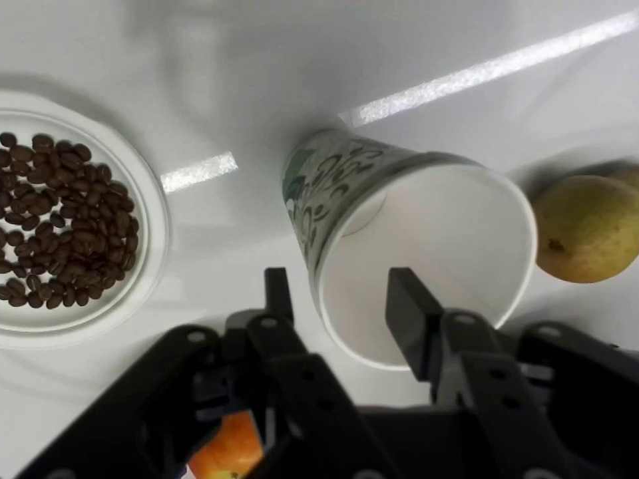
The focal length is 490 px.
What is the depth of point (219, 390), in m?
0.118
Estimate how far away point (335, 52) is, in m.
0.262
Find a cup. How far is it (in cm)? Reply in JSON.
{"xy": [395, 207], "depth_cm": 26.6}
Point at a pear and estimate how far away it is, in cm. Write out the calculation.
Location: (593, 210)
Opposite edges: (602, 176), (609, 276)
Apparent span = sqrt((609 - 602)**2 + (276 - 176)**2) = 100 px
True span ~ 5.9 cm
Depth = focal length * true span / apparent span = 490 * 5.9 / 100 = 28.9 cm
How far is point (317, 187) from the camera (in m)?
0.205
